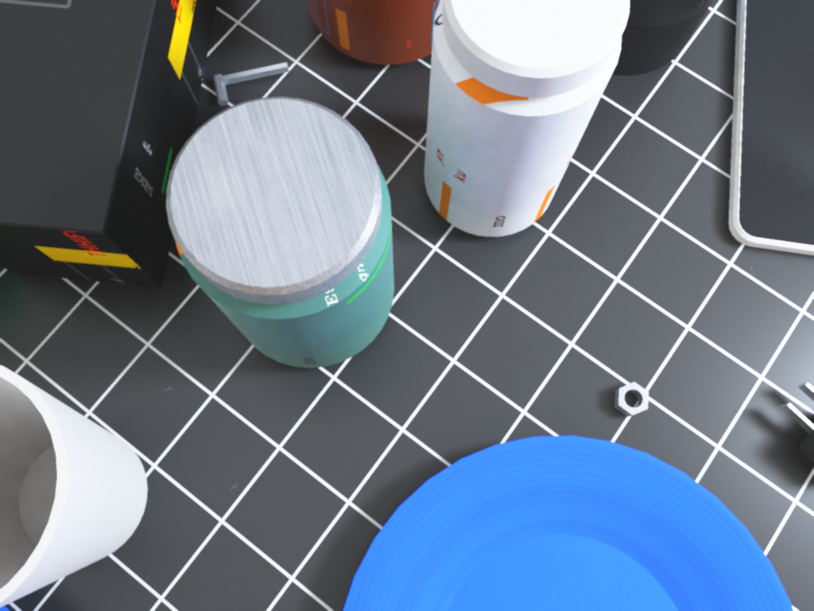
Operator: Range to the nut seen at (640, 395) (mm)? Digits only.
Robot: 328
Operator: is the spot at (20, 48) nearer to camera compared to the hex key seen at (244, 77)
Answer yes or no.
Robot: Yes
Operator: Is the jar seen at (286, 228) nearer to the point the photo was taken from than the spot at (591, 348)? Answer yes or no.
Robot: Yes
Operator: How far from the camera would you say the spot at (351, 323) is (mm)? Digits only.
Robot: 280
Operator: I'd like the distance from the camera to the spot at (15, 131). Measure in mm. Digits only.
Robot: 288
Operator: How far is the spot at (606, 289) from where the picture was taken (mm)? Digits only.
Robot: 346
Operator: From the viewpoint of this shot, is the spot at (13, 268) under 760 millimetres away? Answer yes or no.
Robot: Yes
